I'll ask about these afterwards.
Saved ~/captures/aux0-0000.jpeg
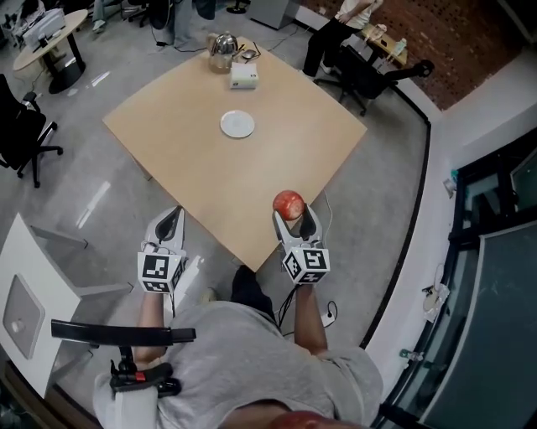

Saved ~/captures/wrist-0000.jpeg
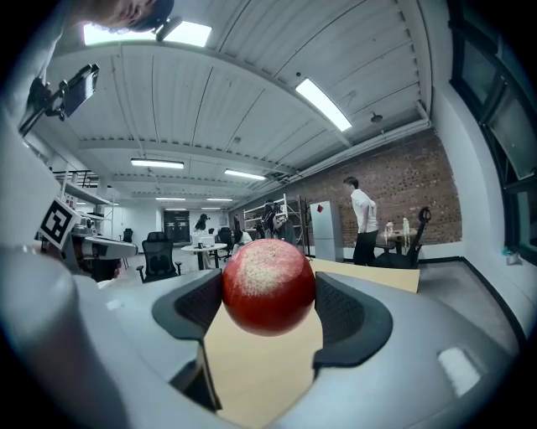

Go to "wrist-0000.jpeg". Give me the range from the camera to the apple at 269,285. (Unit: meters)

About 0.07 metres.

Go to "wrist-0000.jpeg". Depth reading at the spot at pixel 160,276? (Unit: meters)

About 1.40 metres.

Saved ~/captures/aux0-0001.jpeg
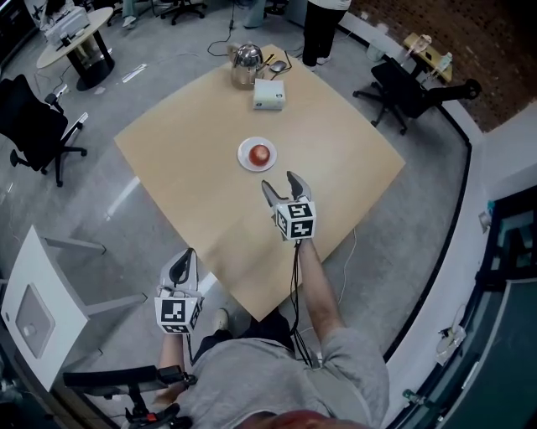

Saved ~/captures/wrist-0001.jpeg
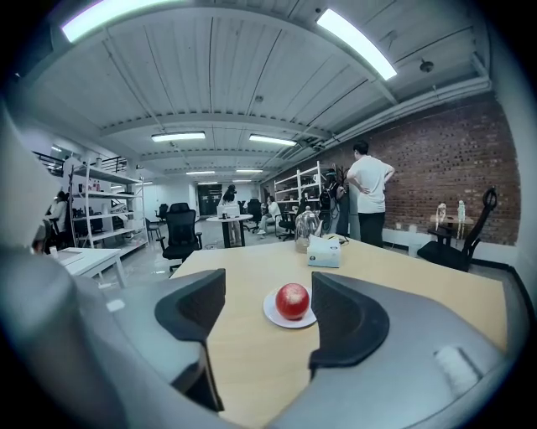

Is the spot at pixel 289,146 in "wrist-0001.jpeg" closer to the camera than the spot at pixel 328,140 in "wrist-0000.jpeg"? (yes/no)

No.

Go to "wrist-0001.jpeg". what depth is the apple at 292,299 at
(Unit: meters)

About 0.23 metres.

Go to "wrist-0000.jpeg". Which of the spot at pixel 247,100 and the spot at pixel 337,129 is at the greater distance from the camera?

The spot at pixel 337,129.

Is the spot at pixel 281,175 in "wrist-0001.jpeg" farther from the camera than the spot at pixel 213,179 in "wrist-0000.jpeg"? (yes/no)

Yes.

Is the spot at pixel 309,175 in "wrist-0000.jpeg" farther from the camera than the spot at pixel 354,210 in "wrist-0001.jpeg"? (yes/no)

Yes.

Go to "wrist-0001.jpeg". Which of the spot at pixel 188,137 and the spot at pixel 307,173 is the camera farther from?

The spot at pixel 307,173.

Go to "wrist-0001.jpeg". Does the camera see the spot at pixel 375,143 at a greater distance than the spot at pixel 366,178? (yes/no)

Yes.

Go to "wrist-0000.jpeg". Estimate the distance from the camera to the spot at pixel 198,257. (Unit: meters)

About 2.35 metres.

